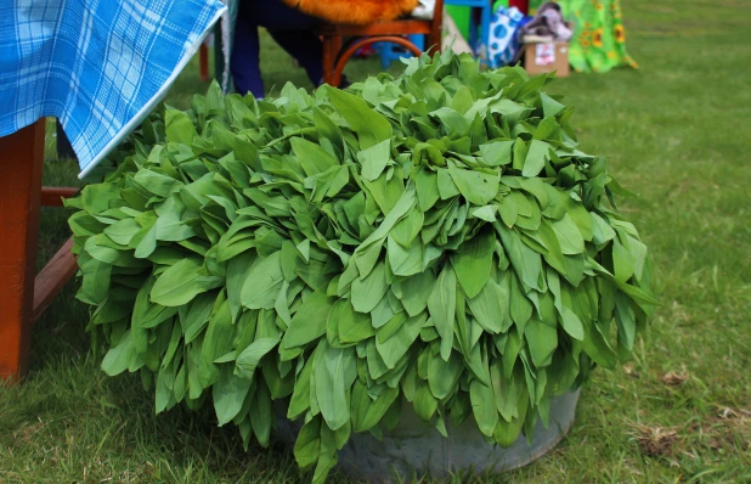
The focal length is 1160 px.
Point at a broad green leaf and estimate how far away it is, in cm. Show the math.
Position in the image: (444, 308)
Edge pixels: (444, 359), (445, 266)
Span in pixels = sqrt((445 - 444)**2 + (359 - 266)**2) = 93 px
Real span ~ 17.2 cm
Distance from the camera = focal length * real span / span in pixels = 1160 * 17.2 / 93 = 214.5 cm
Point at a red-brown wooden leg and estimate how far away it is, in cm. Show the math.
Position in the image: (329, 58)
Edge pixels: (328, 84), (329, 37)
Span in pixels = sqrt((329 - 328)**2 + (84 - 37)**2) = 47 px
Real span ~ 15.2 cm
Distance from the camera = focal length * real span / span in pixels = 1160 * 15.2 / 47 = 375.1 cm
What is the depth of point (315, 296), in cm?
219.7
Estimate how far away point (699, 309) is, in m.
2.86
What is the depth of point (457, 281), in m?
2.18
